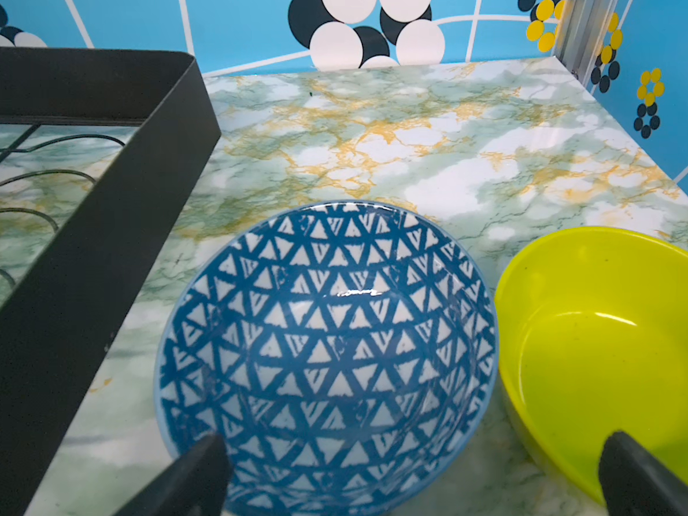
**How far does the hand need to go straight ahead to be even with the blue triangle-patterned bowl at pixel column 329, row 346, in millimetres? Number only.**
80

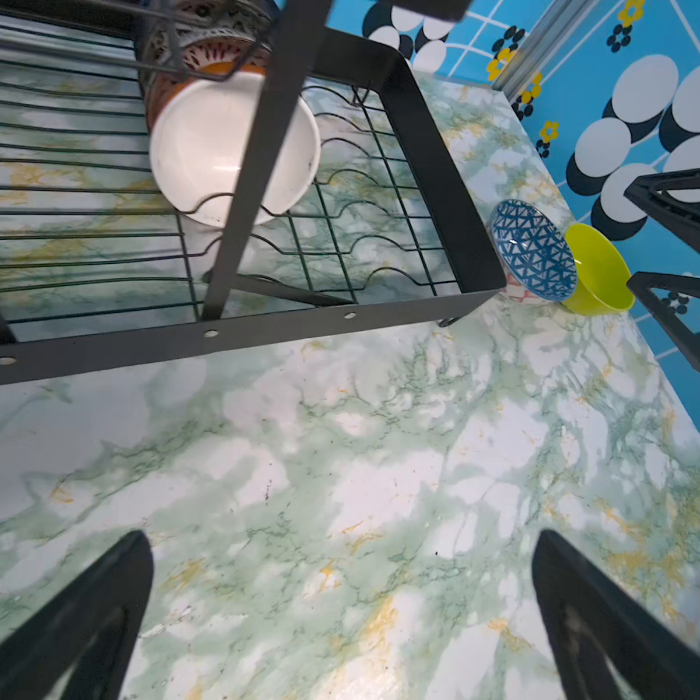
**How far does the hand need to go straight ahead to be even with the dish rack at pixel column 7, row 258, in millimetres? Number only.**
186

